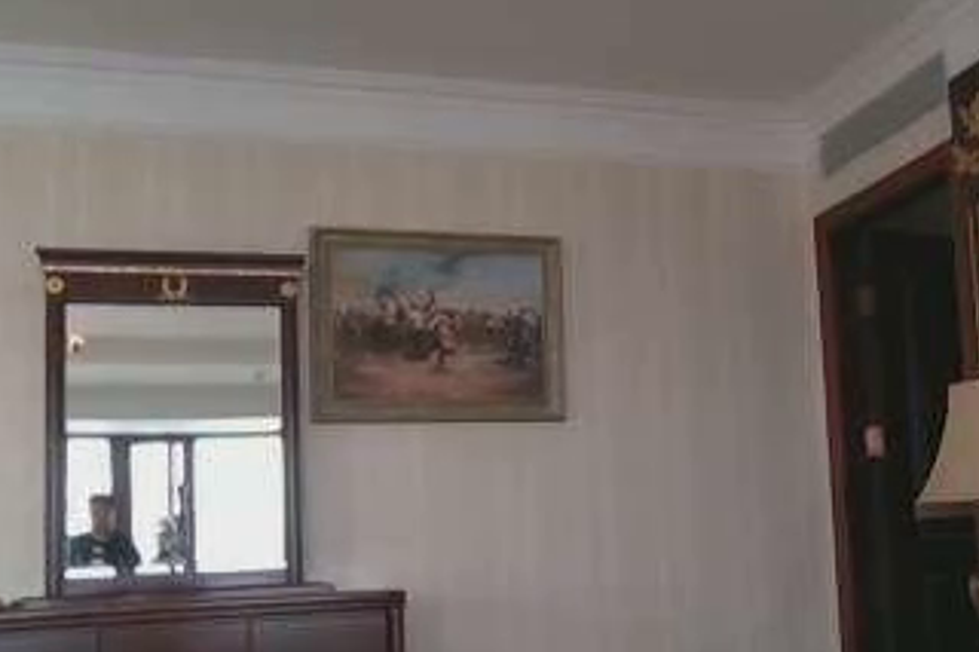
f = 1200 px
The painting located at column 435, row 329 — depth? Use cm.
373.7 centimeters

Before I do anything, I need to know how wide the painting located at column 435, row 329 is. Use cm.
77.6 centimeters

